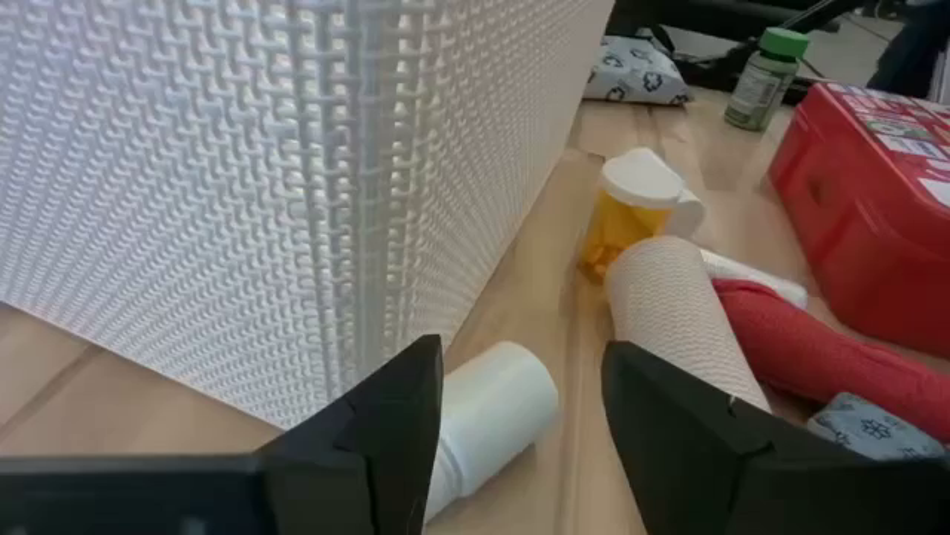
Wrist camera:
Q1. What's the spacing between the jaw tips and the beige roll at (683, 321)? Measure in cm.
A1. About 15.6 cm.

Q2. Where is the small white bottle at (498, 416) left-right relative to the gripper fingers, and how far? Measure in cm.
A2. Close to 0.3 cm left.

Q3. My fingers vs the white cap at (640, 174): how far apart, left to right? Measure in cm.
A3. Best guess: 9.7 cm right.

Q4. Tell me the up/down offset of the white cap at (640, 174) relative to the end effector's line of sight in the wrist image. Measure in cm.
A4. Nudge it 0.7 cm up.

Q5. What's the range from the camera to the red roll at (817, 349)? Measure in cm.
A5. I'd estimate 25.6 cm.

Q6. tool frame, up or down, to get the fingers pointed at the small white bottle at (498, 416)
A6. You'd move down.

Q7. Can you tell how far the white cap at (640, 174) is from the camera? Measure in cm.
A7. Roughly 32.2 cm from the viewpoint.

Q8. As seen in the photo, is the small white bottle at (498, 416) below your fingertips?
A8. Yes.

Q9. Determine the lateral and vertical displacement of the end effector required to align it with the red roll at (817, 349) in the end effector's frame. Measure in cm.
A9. Move 17.1 cm right and 7.1 cm down.

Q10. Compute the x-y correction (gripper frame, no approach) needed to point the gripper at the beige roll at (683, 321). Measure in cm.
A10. Go 9.0 cm right and 4.8 cm down.

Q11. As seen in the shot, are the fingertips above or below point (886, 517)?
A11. In the shot, the fingertips are above point (886, 517).

